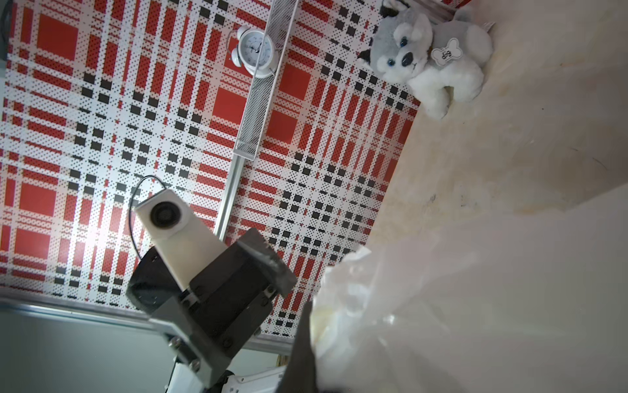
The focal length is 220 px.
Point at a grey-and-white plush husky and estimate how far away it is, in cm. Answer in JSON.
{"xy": [426, 56], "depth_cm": 39.5}
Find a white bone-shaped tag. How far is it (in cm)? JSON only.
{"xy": [448, 53], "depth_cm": 39.9}
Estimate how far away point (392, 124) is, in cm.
66.3
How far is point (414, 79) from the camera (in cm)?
44.1
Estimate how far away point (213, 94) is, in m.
0.564
